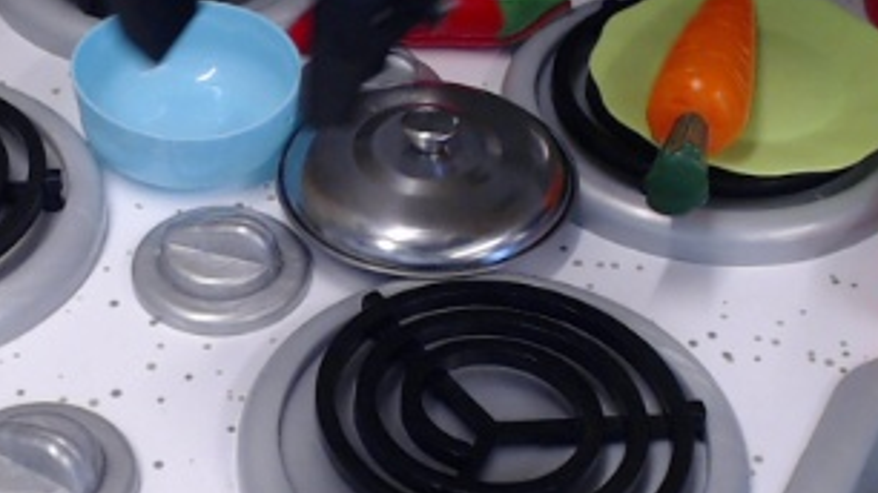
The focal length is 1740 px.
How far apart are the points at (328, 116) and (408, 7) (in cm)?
3.8
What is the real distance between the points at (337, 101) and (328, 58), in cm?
1.4
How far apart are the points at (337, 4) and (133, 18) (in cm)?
6.2
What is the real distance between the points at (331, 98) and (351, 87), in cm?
0.7
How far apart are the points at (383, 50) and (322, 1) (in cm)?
4.0
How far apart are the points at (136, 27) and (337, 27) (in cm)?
6.0
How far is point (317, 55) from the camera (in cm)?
39.7
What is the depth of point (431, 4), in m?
0.381
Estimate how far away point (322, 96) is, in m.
0.407
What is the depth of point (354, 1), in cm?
37.8
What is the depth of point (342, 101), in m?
0.405
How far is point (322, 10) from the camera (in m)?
0.384
